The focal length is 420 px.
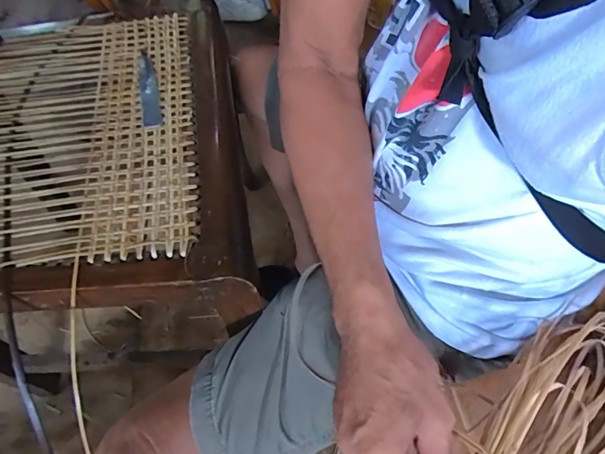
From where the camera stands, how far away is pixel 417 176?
12.92 inches

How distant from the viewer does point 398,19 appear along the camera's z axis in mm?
277

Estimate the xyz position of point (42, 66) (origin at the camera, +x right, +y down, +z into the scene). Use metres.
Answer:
(-0.341, -0.211, 0.547)

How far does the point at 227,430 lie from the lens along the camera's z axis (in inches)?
15.27

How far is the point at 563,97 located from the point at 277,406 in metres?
0.335

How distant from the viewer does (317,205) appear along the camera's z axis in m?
0.337

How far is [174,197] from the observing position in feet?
1.429

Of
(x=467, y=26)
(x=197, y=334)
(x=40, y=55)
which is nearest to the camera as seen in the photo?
(x=467, y=26)

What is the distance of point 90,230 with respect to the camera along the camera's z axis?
416mm

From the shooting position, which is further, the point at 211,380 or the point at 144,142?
the point at 144,142

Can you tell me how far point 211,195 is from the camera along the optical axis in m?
0.438

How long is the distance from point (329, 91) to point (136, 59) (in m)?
0.341

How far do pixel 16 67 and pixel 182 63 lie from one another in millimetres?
220

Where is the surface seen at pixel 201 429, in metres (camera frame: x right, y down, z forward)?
(-0.095, 0.190, 0.391)

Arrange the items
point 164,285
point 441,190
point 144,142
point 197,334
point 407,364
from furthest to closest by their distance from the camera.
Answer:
point 197,334 > point 144,142 > point 164,285 > point 441,190 > point 407,364

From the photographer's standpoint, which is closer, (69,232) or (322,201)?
(322,201)

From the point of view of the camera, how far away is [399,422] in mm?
268

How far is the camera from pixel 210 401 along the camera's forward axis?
401 millimetres

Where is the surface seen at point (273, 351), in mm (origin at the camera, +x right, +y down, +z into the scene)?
(-29, 123, 412)

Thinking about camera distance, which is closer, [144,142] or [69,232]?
[69,232]

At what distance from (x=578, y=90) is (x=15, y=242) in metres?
0.469

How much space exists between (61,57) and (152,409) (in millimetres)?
465

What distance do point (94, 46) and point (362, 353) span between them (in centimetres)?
53.7
